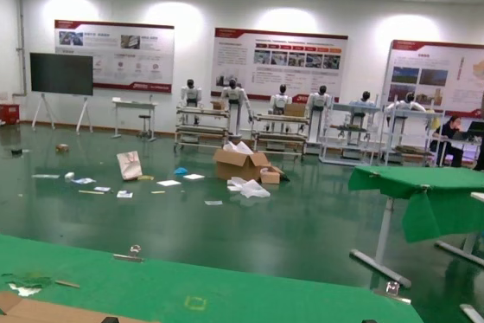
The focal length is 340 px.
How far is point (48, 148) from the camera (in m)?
5.210
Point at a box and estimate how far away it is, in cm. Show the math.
Pixel: (232, 164)
Opposite edges: (216, 163), (260, 167)
Apparent size = √((260 − 216)² + (167 − 163)²) = 44 px
Real size ≈ 56.1 cm
Distance = focal length × real size / apparent size = 340 × 56.1 / 44 = 433.5 cm
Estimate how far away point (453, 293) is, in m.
2.172
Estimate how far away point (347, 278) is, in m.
2.298
